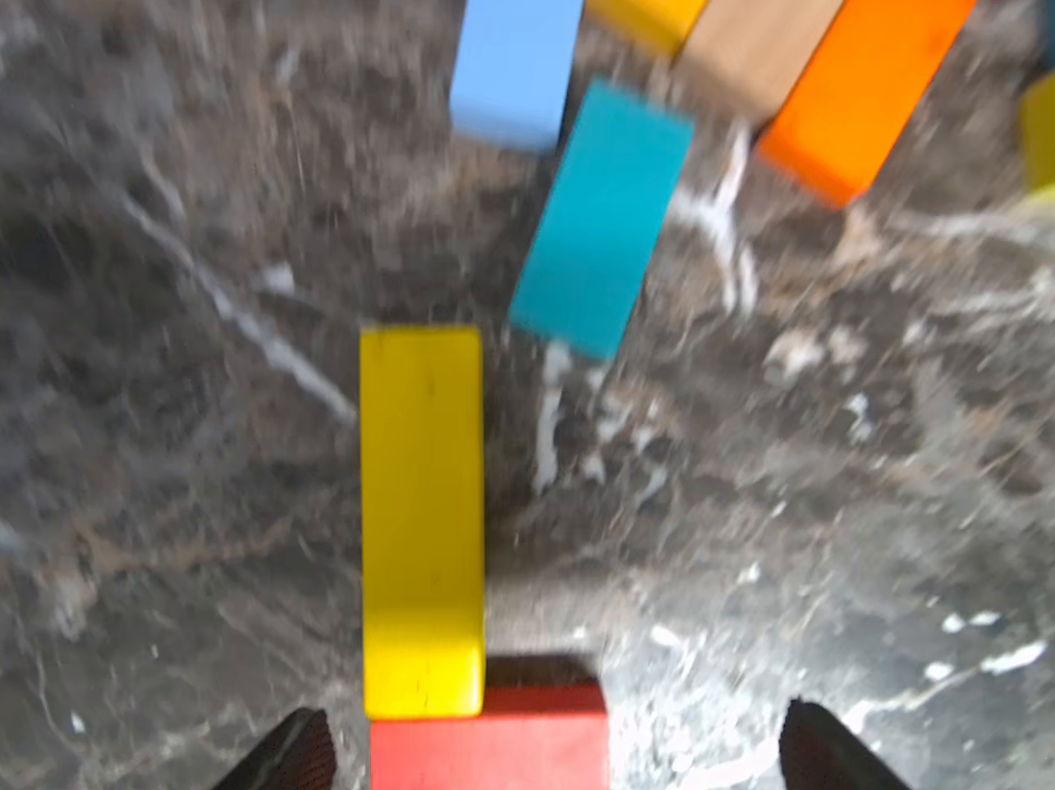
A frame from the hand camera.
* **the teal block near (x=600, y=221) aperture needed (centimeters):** 2.9
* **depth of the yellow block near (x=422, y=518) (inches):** 5.4
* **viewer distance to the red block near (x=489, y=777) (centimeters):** 13.7
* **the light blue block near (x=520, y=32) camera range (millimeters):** 139
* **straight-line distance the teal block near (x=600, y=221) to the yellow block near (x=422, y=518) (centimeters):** 8.3
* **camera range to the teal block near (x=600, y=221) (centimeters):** 14.0
